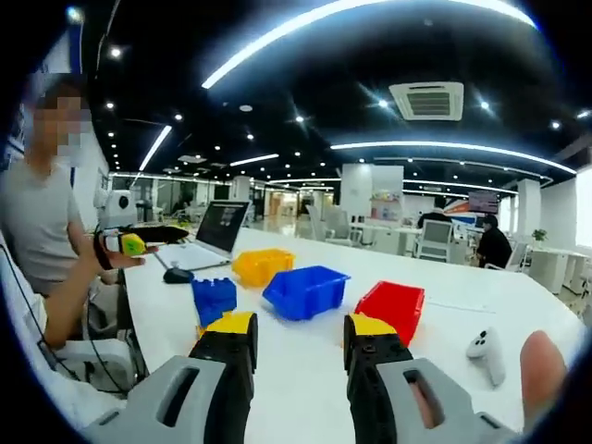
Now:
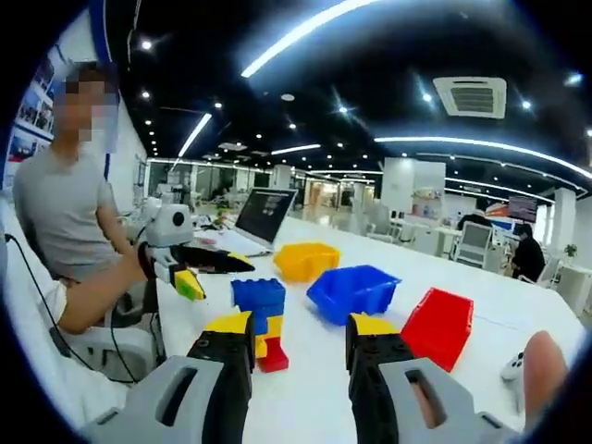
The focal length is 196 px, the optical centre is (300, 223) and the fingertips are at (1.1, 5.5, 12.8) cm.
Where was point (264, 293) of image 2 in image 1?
[217, 288]
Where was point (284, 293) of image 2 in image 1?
[235, 288]
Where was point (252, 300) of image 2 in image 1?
[208, 296]
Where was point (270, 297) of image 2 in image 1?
[223, 292]
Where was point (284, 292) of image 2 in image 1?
[235, 287]
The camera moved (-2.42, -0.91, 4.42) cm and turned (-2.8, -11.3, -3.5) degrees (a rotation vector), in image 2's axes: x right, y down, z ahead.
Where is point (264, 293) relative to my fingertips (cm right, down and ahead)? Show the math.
In image 1: (217, 288)
Lens distortion: too large to triangulate
Depth by eye ≈ 21.3 cm
Right of the camera ≈ -4.1 cm
Down from the camera ≈ 8.0 cm
From the fingertips = (right, down, depth) - fingertips = (-4.1, 8.0, 21.3) - (1.1, 5.5, 12.8) = (-5.2, 2.5, 8.5) cm
Between the fingers? no
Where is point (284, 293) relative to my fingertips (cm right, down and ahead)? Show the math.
In image 1: (235, 288)
Lens distortion: too large to triangulate
Depth by eye ≈ 22.2 cm
Right of the camera ≈ -1.9 cm
Down from the camera ≈ 8.3 cm
From the fingertips = (right, down, depth) - fingertips = (-1.9, 8.3, 22.2) - (1.1, 5.5, 12.8) = (-3.0, 2.8, 9.4) cm
Between the fingers? no
